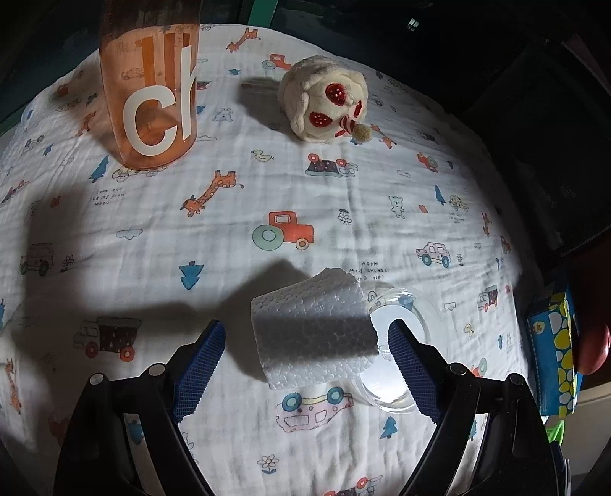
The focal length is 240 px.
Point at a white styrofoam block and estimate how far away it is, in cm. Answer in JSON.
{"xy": [315, 328], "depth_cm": 11.4}
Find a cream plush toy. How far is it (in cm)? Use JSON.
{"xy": [325, 103], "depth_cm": 16.5}
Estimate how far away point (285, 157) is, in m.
0.198
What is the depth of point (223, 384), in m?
0.119
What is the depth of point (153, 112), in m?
0.107
